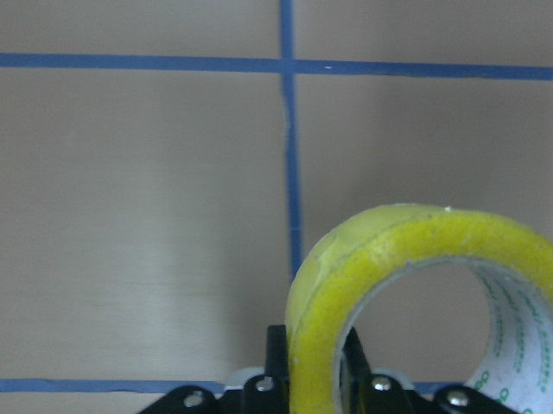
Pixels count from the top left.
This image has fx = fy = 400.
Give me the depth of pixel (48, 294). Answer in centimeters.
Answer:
30.5 cm.
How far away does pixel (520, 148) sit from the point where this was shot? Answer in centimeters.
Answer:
30.1 cm.
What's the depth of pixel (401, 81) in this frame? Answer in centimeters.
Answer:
29.6 cm.
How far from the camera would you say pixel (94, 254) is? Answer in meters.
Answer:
0.303 m.
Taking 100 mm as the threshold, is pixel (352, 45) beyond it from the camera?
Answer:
Yes.
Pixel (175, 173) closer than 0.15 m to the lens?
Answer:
No.
